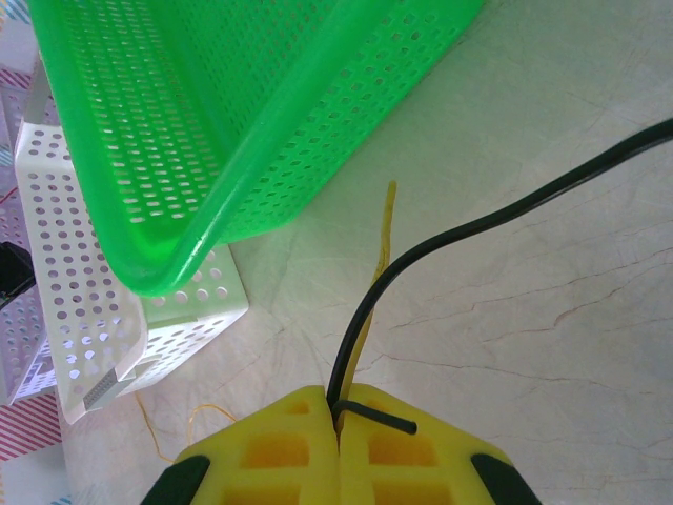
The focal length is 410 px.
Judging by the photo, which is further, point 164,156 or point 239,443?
point 164,156

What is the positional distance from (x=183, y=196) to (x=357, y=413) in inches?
8.93

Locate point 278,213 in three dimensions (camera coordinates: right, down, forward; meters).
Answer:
(-0.029, -0.022, 0.225)

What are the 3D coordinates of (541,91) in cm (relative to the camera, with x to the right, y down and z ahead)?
(8.5, -6.7, 16.7)

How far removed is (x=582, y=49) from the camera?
15.7cm

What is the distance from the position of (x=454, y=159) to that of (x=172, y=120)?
21.0 centimetres

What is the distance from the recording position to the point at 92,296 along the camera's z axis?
1.384 feet

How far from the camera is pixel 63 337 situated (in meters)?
0.39

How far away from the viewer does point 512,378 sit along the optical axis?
18.0 centimetres

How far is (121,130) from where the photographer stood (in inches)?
10.75

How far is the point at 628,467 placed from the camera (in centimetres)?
15.3

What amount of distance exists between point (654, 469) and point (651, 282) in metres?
0.07

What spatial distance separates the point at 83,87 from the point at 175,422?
302 millimetres

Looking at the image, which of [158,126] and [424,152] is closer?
[424,152]

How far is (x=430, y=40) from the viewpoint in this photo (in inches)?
6.47

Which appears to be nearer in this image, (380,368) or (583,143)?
(583,143)

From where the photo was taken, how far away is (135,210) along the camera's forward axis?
0.807 ft

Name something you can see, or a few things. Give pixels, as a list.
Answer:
- yellow cable [385,226]
- black cable [473,226]
